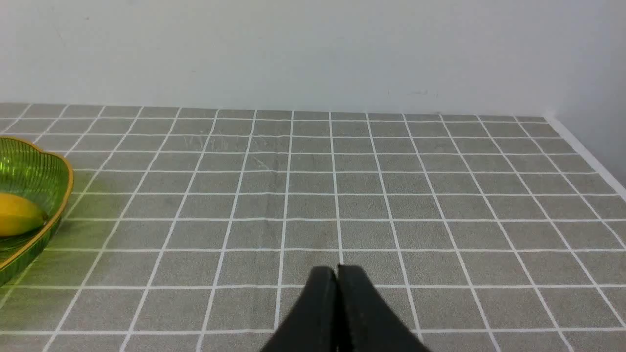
- the surface at column 509, row 218 z-depth (mm): 431
- camera-to-surface at column 483, row 283 distance (mm): 359
- less depth (the plate at column 29, row 170 vs the surface at column 452, row 324): surface at column 452, row 324
- lens-to-surface at column 365, row 215 distance (mm): 422
- viewer distance to the surface at column 218, row 253 (mm): 370
- the surface at column 397, row 308 depth value (mm): 333
